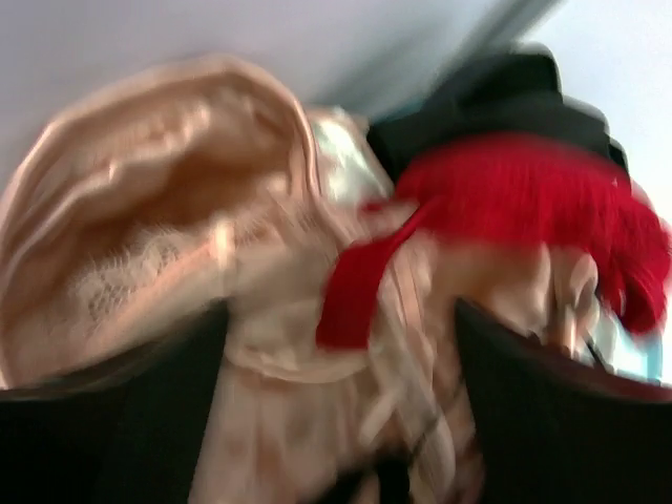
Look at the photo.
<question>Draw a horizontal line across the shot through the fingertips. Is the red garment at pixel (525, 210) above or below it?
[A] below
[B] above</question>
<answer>B</answer>
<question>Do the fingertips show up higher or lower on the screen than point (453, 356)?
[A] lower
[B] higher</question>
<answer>B</answer>
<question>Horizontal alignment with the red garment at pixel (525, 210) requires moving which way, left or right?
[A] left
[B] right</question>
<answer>B</answer>
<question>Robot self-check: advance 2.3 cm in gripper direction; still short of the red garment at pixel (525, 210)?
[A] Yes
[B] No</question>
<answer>A</answer>
